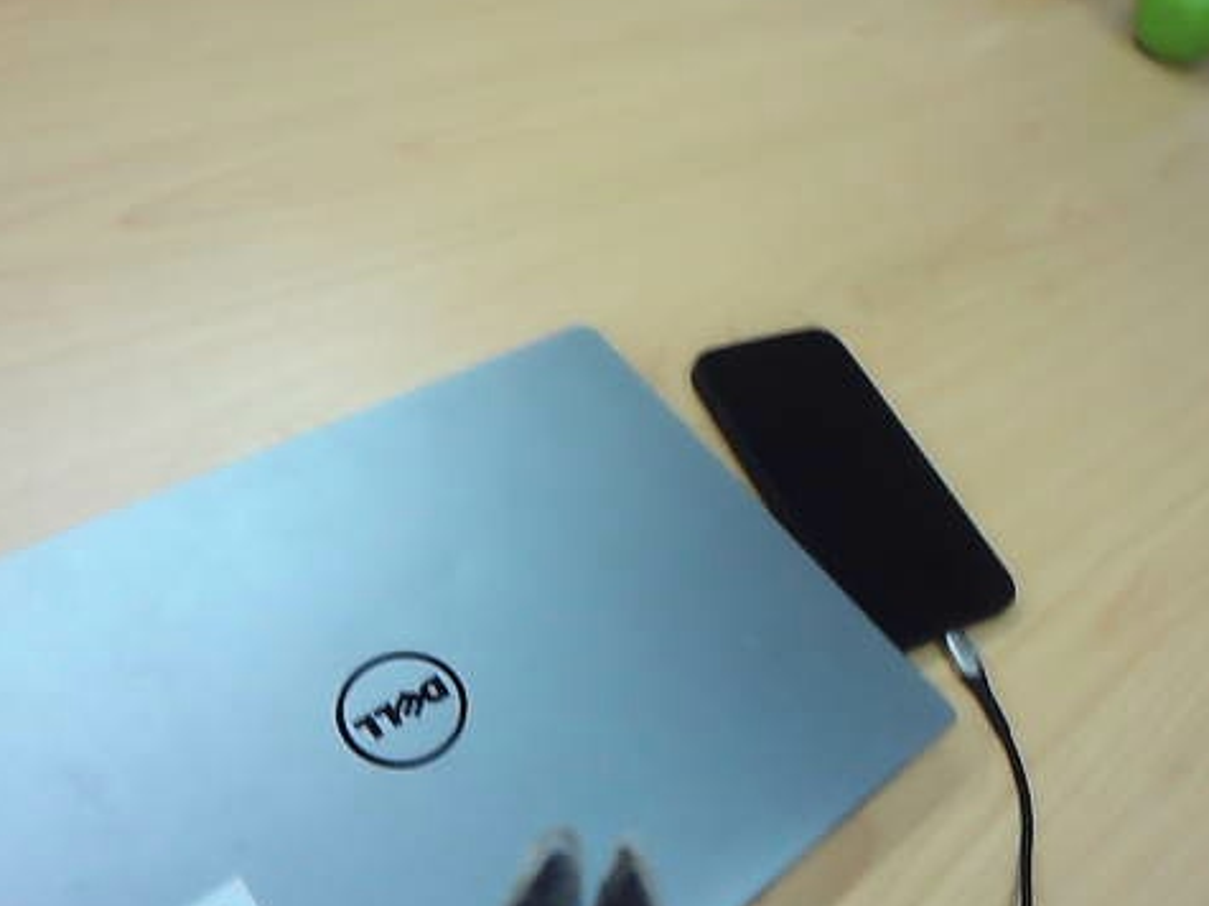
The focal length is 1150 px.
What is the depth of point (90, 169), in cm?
51.5
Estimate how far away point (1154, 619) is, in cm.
50.1
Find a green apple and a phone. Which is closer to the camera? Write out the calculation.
Green apple: pixel (1197, 3), depth ≈ 81.9 cm
Phone: pixel (853, 484), depth ≈ 49.2 cm
Depths: 49.2 < 81.9
Closer to the camera: phone
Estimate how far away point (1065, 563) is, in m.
0.510
